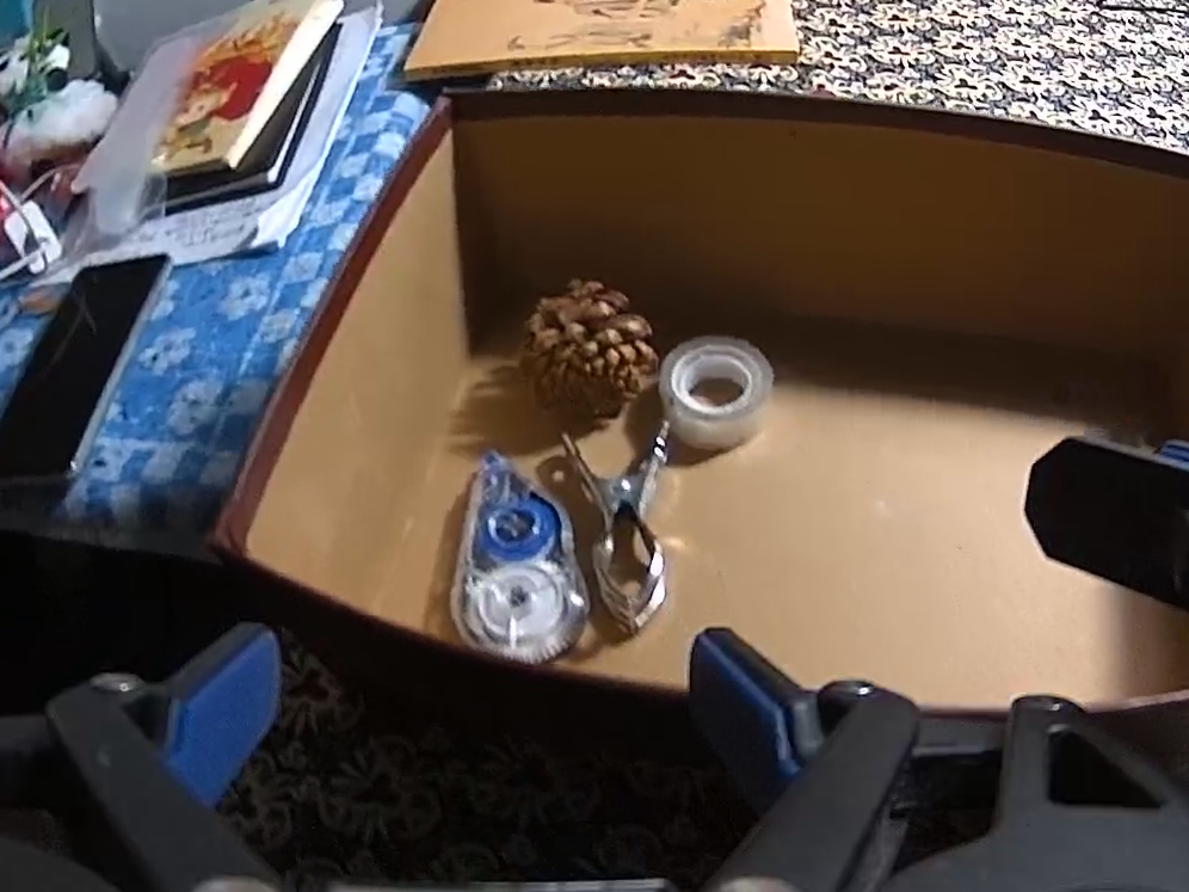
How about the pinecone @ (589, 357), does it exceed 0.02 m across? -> yes
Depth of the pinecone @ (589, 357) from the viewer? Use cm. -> roughly 30.9 cm
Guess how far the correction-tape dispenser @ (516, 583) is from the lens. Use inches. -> roughly 11.5 in
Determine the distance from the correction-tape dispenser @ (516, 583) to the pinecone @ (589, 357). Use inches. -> roughly 3.2 in
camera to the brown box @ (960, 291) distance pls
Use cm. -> roughly 31.6 cm
